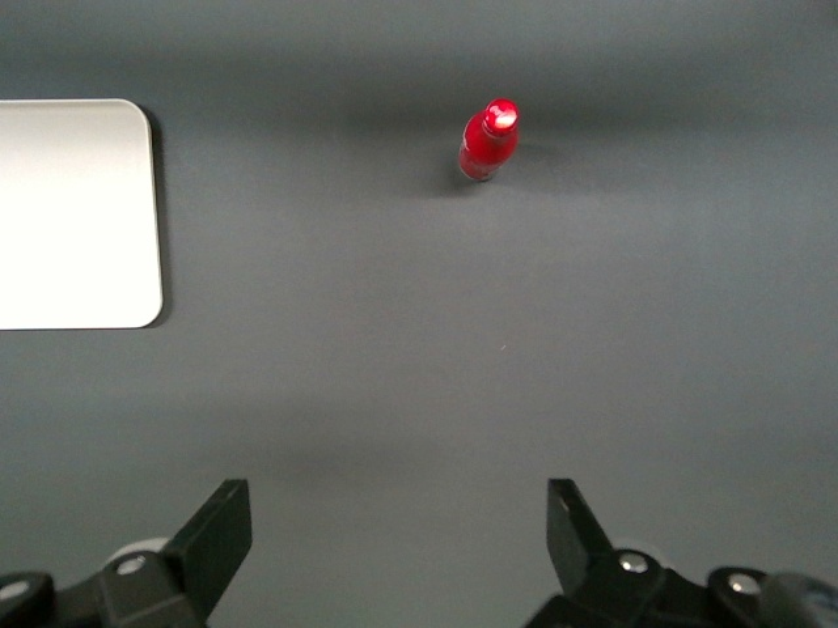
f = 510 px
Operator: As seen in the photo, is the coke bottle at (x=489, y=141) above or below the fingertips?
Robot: above
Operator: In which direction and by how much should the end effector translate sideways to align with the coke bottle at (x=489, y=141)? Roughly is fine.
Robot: 6 cm to the right
